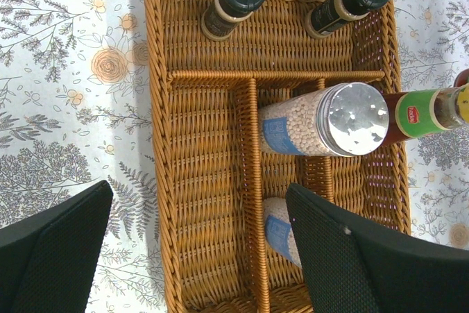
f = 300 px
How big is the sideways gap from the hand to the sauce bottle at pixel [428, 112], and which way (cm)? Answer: 18.2 centimetres to the right
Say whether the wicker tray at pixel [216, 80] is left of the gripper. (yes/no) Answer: no
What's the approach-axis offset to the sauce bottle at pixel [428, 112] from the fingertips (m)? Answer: 0.094 metres
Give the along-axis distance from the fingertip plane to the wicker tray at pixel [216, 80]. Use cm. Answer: 17.3 centimetres
